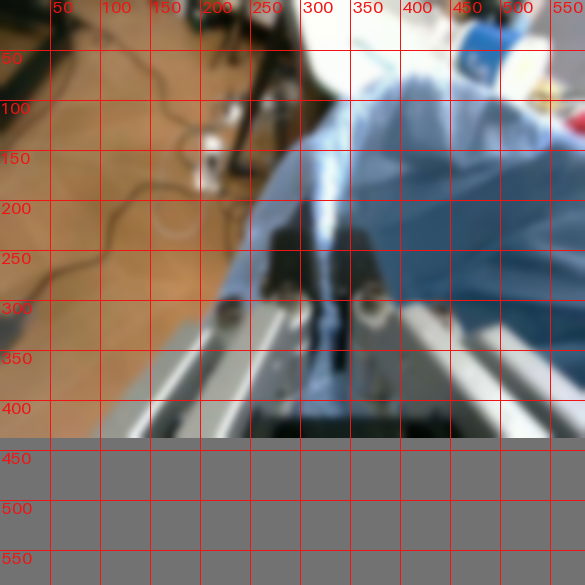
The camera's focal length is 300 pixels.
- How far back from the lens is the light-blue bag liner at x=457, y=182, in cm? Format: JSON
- {"result_cm": 19.6}
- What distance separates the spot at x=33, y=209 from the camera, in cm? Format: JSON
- {"result_cm": 92.0}
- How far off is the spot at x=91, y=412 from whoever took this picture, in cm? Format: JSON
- {"result_cm": 70.1}
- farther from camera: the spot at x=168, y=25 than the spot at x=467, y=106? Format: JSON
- {"result": true}
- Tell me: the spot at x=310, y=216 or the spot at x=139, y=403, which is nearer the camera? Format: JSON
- {"result": "spot at x=139, y=403"}
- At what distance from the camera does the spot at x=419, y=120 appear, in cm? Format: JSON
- {"result_cm": 16.7}
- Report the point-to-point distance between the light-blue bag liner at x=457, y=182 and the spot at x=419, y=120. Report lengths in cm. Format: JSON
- {"result_cm": 5.4}
